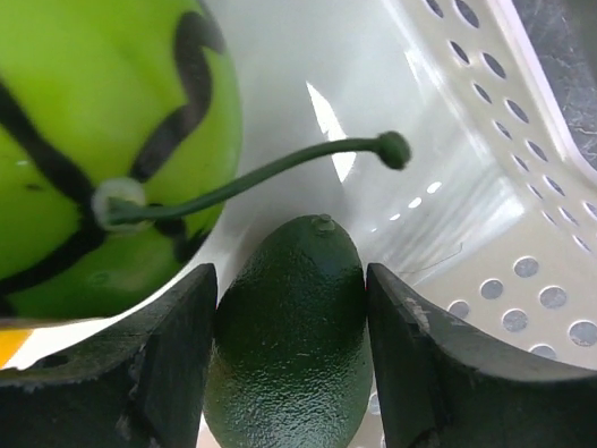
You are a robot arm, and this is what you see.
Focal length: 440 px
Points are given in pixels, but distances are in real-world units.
point-to-point distance the point at <522, 125>–the point at <209, 77>: 8.2 cm
the point at <282, 67> depth (from camera): 12.7 cm
the point at <151, 41> distance from viewpoint: 5.9 cm
nearer of the point at <579, 273> and the point at <540, 129>: the point at <540, 129>
the point at <209, 77> distance from viewpoint: 6.9 cm
range the point at <579, 273> to the point at <246, 43>: 13.0 cm
the point at <522, 125> range from camera: 11.1 cm
est. distance the point at <282, 67> to the point at <540, 129>: 7.0 cm
